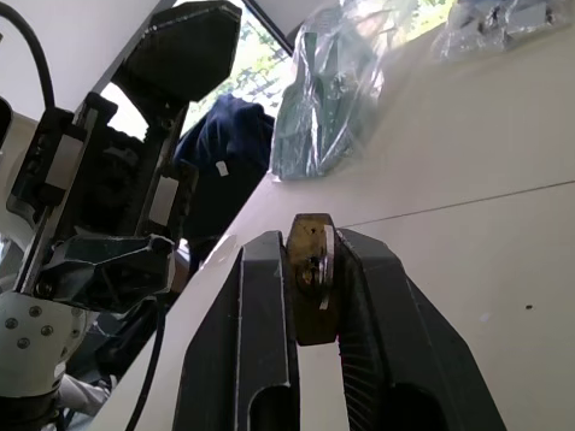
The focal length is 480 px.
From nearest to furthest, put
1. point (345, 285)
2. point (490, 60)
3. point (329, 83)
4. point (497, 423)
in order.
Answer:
point (497, 423)
point (345, 285)
point (490, 60)
point (329, 83)

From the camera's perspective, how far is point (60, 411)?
10.54 inches

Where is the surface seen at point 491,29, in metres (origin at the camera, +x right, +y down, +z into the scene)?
(0.199, -0.182, 0.471)

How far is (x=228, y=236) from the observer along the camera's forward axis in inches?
28.65

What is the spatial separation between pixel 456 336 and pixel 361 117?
526 millimetres

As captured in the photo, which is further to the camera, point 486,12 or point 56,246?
point 486,12

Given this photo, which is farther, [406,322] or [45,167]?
[45,167]

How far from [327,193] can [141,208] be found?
0.392 metres

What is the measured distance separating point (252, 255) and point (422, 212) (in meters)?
0.317

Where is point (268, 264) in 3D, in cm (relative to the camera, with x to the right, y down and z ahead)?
(-0.3, 0.8, 8.2)

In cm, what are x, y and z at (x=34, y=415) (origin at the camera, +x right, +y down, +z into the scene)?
(-12.4, 9.9, 22.8)

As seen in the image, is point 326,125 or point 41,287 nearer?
point 41,287

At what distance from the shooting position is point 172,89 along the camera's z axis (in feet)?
0.583

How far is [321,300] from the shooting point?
0.088m

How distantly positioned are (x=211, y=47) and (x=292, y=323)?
0.118 m

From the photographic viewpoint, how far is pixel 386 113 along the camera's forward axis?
1.856ft

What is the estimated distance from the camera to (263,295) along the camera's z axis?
73 millimetres

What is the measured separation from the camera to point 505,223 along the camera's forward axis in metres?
0.306

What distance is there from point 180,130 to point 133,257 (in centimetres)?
8.2

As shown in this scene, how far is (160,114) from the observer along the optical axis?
0.610 ft

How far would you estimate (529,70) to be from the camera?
40.5 cm

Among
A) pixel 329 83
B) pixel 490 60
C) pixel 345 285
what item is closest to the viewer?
pixel 345 285
